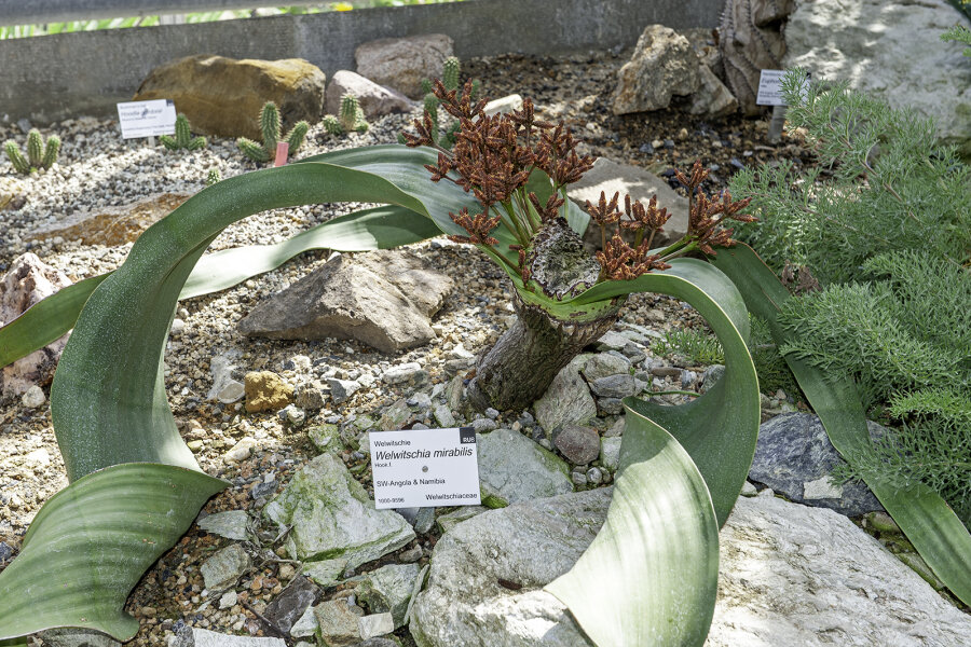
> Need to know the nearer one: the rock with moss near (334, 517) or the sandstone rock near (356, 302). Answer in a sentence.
Pretty sure it's the rock with moss.
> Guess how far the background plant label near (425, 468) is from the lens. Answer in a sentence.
It's roughly 1.06 meters from the lens.
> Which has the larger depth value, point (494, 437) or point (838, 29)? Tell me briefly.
Farther: point (838, 29)
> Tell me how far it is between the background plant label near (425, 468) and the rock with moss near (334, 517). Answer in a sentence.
The distance is about 0.09 meters.
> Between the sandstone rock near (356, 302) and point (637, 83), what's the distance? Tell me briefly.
0.64 meters or so.
